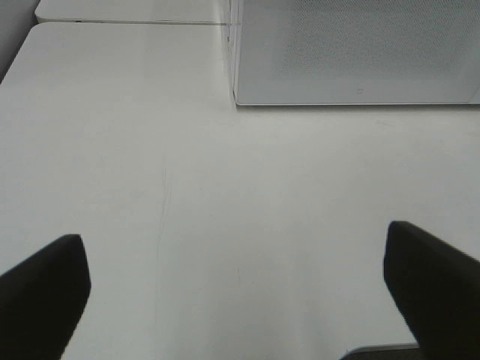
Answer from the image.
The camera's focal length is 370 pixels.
Query: How far forward along the approach axis does the microwave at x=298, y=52 sit relative to the gripper's fingertips, in centimetres?
Result: Approximately 39 centimetres
Query: Relative to the gripper's current aim, how far over and up or down is the microwave, in centimetres?
Result: Right: 8 centimetres, up: 4 centimetres
